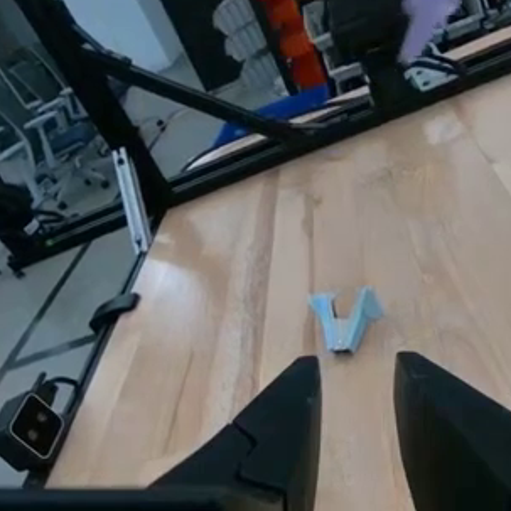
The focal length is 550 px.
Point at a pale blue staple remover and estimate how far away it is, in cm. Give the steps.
Location: (343, 329)
Endpoints: (321, 324), (381, 316)
Size in the image = √((381 − 321)² + (324 − 316)²) = 61 px
Physical size ≈ 4.8 cm
Depth = focal length × physical size / size in the image = 550 × 4.8 / 61 = 43.3 cm
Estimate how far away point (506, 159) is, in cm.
52.6
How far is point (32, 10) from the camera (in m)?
0.64
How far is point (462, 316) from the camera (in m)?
0.39
